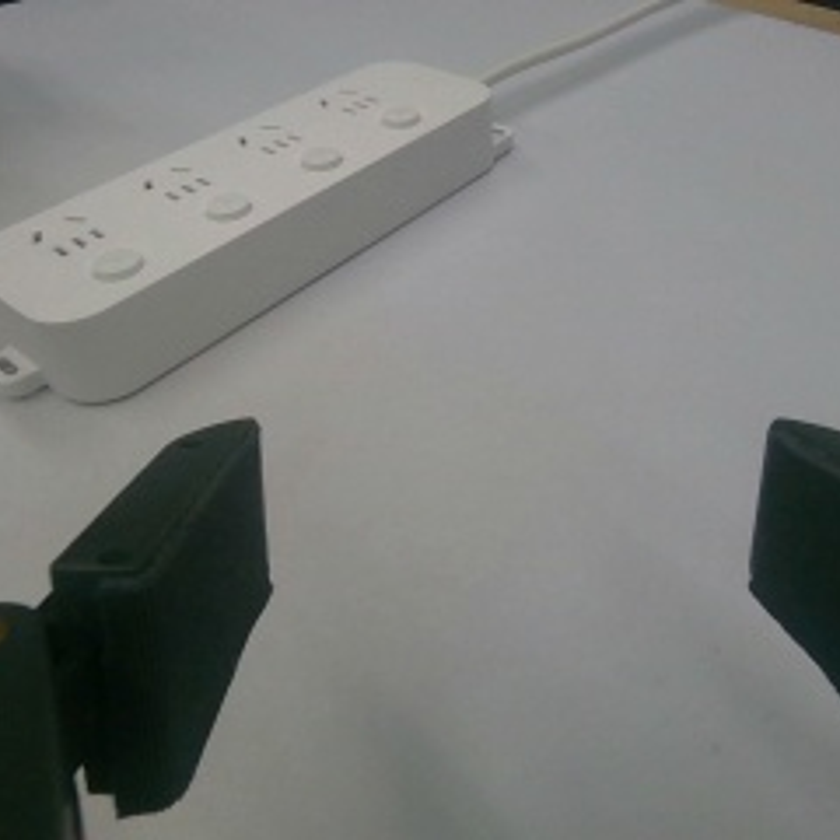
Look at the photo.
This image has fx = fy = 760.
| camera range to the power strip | 223mm |
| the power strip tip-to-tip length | 194mm |
